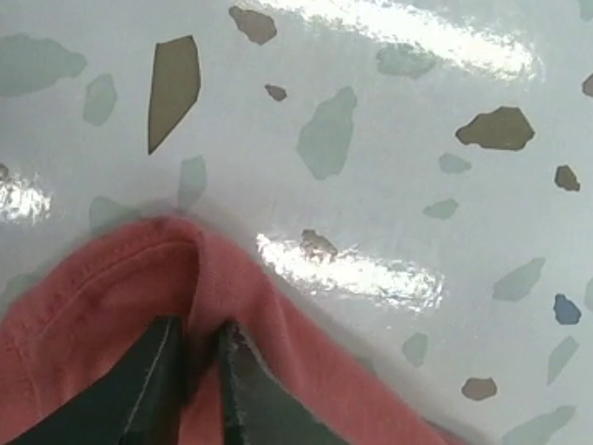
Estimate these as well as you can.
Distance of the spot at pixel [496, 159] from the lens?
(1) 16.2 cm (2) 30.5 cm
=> 1
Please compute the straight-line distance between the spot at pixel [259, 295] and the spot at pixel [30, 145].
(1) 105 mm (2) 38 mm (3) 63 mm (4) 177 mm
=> 3
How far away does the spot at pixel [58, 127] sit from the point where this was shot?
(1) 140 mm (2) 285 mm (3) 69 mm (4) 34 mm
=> 1
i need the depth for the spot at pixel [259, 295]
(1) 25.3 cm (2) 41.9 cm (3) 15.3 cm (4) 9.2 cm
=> 3
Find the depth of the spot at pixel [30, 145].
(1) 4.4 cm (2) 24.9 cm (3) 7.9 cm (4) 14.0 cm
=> 4
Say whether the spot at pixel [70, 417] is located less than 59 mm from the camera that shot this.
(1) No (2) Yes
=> 1
